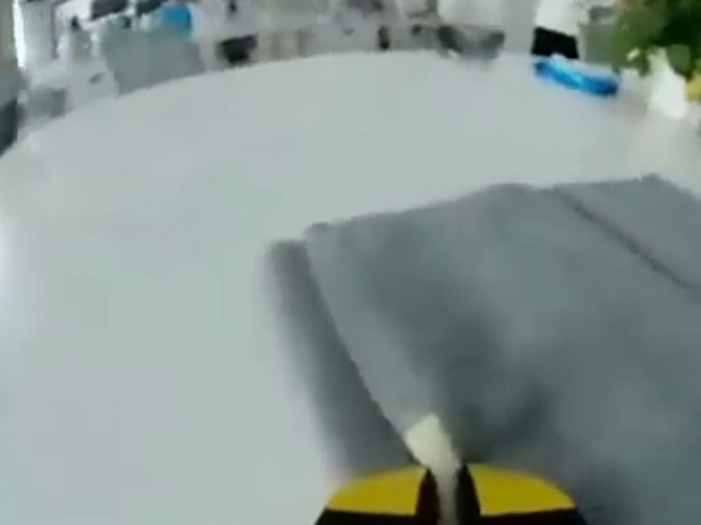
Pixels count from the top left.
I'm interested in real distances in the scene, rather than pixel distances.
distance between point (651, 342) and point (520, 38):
330.5 cm.
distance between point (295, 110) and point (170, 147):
15.8 cm.
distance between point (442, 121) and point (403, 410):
36.6 cm.
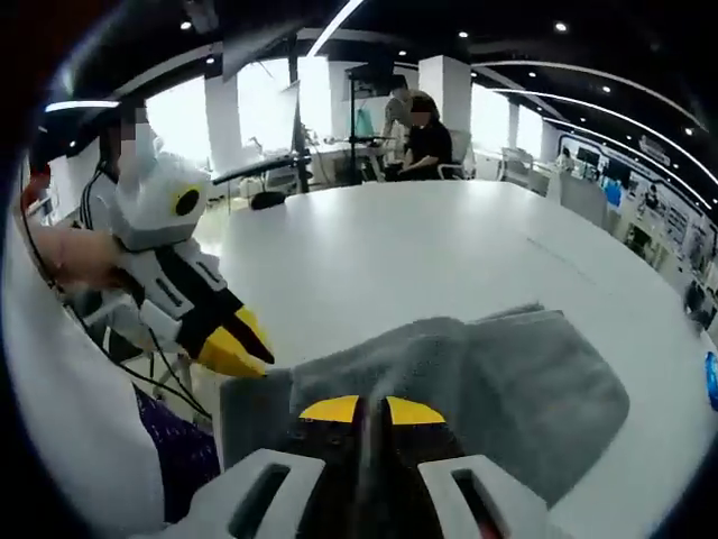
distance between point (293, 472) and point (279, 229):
43.8 cm.
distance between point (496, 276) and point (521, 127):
602.8 cm.
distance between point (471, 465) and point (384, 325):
18.6 cm.
